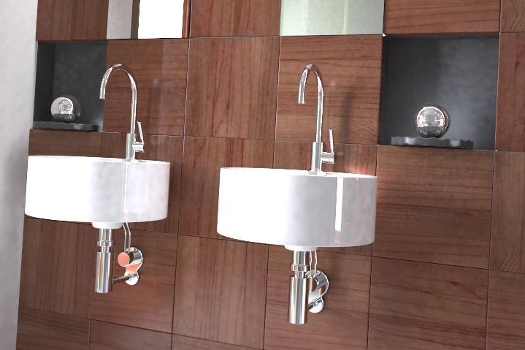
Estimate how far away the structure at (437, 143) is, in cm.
180.1
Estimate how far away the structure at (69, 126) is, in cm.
227.2
